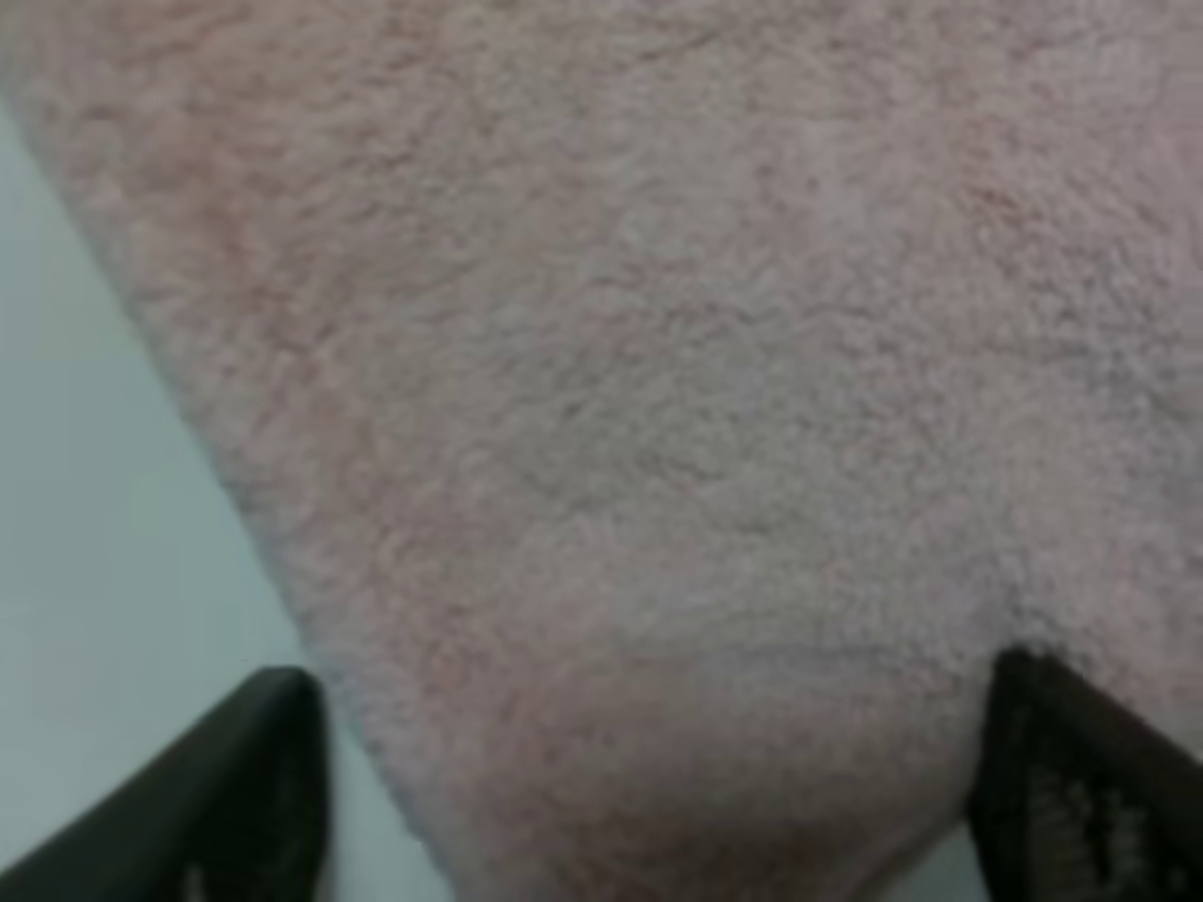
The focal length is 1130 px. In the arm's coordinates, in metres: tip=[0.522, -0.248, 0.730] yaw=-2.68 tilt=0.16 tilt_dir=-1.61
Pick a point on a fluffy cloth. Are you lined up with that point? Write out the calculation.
Fluffy cloth: at (673, 376)
Going straight down, the gripper lands at: (642, 750)
Error right in the picture ~ 0.001 m
Error up in the picture ~ 0.043 m
Picture right, in the arm's axes = (cos(yaw), sin(yaw)) = (cos(-2.68), sin(-2.68)) = (-0.895, -0.445)
Picture up, in the arm's axes = (-sin(yaw), cos(yaw)) = (0.445, -0.895)
Move = error right * picture right + error up * picture up = 0.001 * (-0.895, -0.445) + 0.043 * (0.445, -0.895) = (0.018, -0.039) m
Goal = tip + move = (0.522, -0.248) + (0.018, -0.039) = (0.540, -0.287) m
Distance to move = sqrt(0.018**2 + (-0.039)**2) = 0.043 m
Lined up (within 0.02 m)? 0.043 >= 0.02, so no
